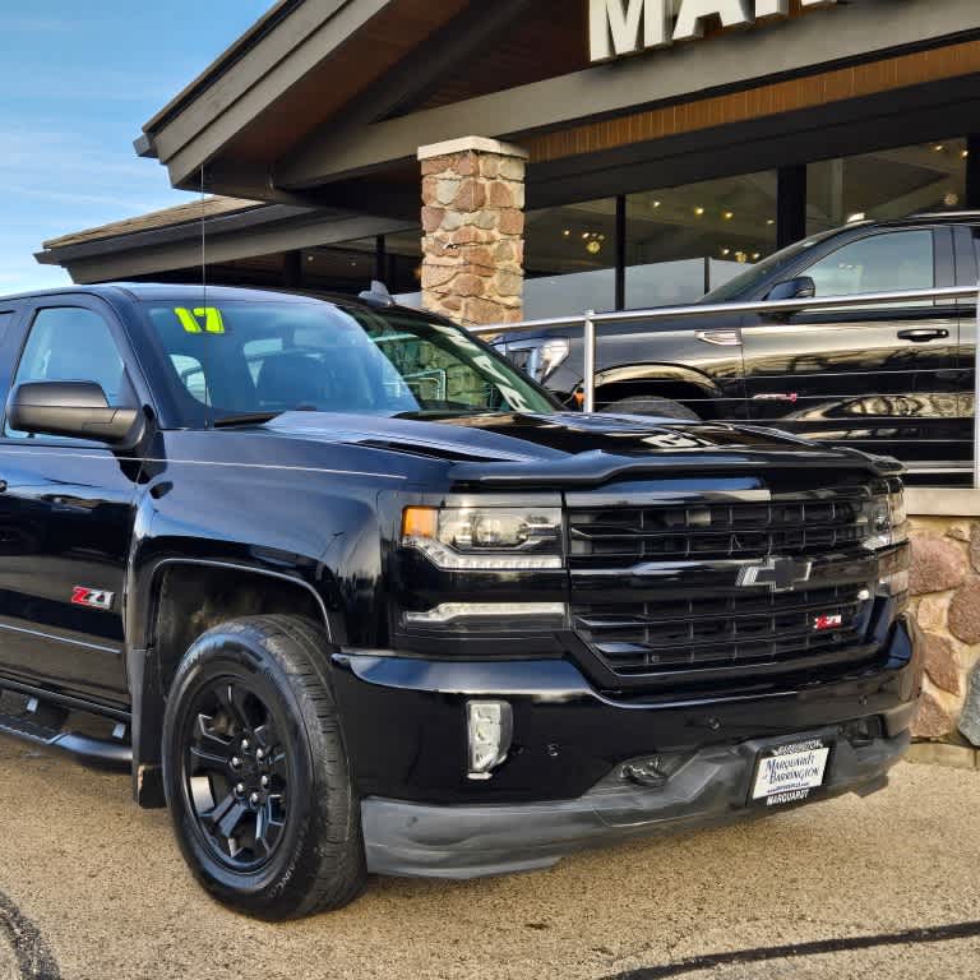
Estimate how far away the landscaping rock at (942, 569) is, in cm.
643.8
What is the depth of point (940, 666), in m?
6.406
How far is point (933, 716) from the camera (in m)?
6.375
